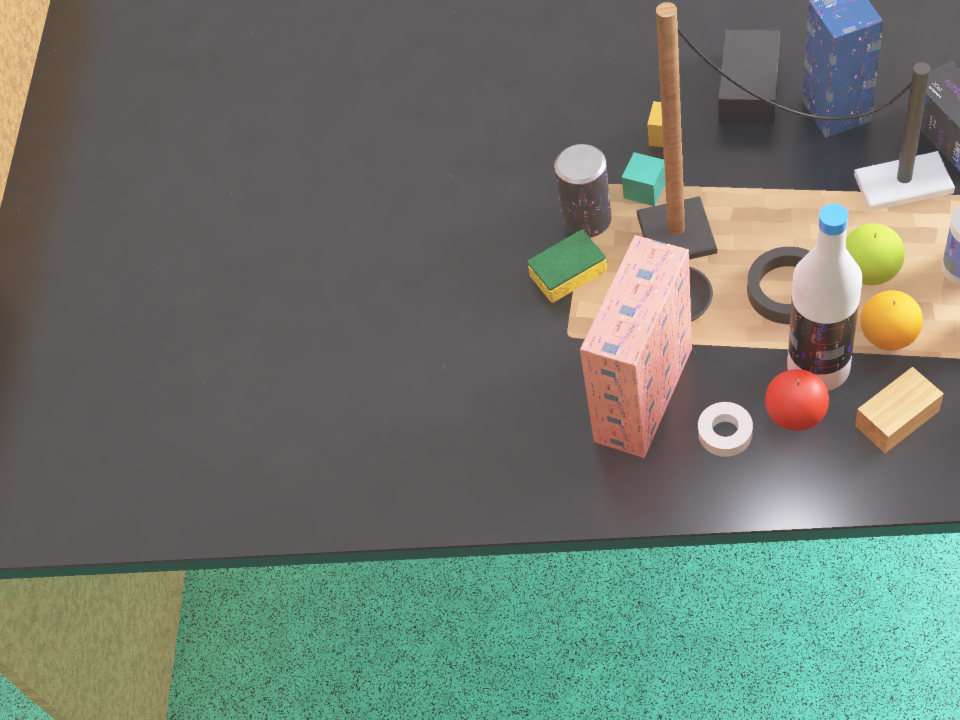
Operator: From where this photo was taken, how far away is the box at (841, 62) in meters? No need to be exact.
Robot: 1.9 metres.
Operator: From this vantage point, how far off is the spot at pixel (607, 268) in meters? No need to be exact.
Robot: 1.9 metres.
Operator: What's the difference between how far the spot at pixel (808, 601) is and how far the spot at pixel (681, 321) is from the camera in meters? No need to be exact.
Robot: 0.9 metres.
